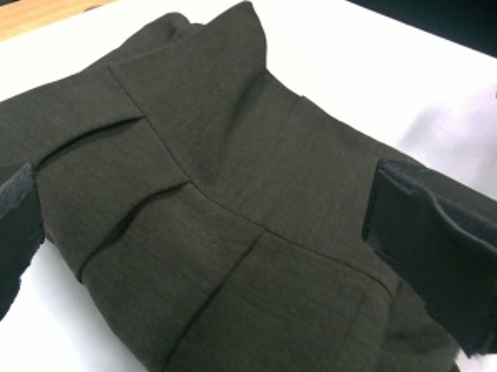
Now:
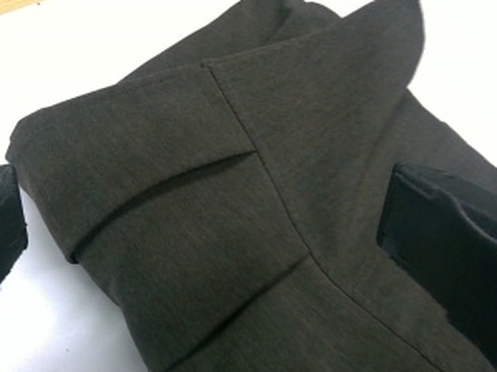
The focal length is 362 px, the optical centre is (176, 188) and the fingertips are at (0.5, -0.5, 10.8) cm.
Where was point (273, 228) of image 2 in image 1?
[158, 163]
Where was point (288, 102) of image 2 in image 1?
[168, 84]
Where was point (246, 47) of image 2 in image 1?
[138, 53]
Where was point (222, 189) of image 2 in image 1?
[120, 143]
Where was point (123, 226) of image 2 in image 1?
[47, 173]
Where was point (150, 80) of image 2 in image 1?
[65, 80]
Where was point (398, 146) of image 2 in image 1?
[262, 111]
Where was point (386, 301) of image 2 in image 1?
[246, 204]
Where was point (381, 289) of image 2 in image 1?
[243, 198]
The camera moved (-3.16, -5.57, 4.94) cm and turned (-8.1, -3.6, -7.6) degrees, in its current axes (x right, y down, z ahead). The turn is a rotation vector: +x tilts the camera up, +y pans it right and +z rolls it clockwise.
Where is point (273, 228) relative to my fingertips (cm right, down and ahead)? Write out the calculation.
In image 1: (158, 163)
Lens distortion: small
Corrected for the turn = (158, 163) rotated by (8.1, 3.6, 7.6) degrees = (188, 110)
Disparity in y = 110 - 228 = -118 px
Pixels from centre = 110 - 188 = -78 px
Depth = (focal length * move down - pixels from centre * move ahead) / disparity = (362 * (-5.57) - (-78) * 4.94) / (-118) = (-2016.34 - (-385.32)) / (-118) = -1631.02 / (-118) = 13.8 cm
Right of the camera = (x - centre x) * depth / focal length = (273 - 176) * 13.8 / 362 = 3.7 cm
Down from the camera = (y - centre y) * depth / focal length = (228 - 188) * 13.8 / 362 = 1.5 cm
Offset = (right, down, depth) - fingertips = (3.7, 1.5, 13.8) - (0.5, -0.5, 10.8) = (3.2, 2.0, 3.0) cm
Between the fingers? no
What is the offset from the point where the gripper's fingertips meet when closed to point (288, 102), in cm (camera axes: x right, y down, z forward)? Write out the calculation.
In image 1: (168, 84)
Lens distortion: small
Corrected for the turn = (168, 84) rotated by (8.1, 3.6, 7.6) degrees = (209, 27)
Disparity in x = 209 - 288 = -79 px
Pixels from centre = 209 - 176 = 33 px
Depth = (focal length * move right - pixels from centre * move ahead) / disparity = (362 * (-3.16) - 33 * 4.94) / (-79) = (-1143.92 - 163.02) / (-79) = -1306.94 / (-79) = 16.5 cm
Right of the camera = (x - centre x) * depth / focal length = (288 - 176) * 16.5 / 362 = 5.1 cm
Down from the camera = (y - centre y) * depth / focal length = (102 - 188) * 16.5 / 362 = -3.9 cm
Offset = (right, down, depth) - fingertips = (5.1, -3.9, 16.5) - (0.5, -0.5, 10.8) = (4.6, -3.4, 5.7) cm
Between the fingers? no
